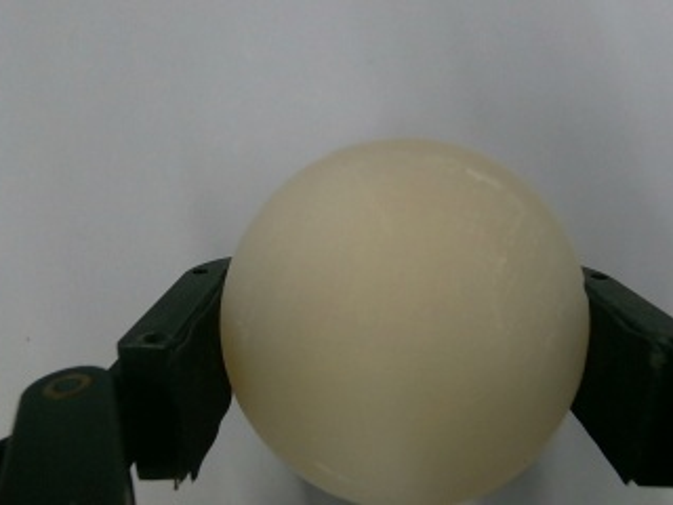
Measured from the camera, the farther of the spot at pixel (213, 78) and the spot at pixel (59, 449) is the spot at pixel (213, 78).
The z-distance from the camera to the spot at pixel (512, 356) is 0.07 m.
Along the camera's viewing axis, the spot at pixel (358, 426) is 0.07 m out.
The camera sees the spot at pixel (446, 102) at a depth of 0.11 m.
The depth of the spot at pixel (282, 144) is 0.11 m.
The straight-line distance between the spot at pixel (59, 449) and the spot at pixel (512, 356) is 0.06 m.
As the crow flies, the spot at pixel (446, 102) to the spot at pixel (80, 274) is 0.10 m.
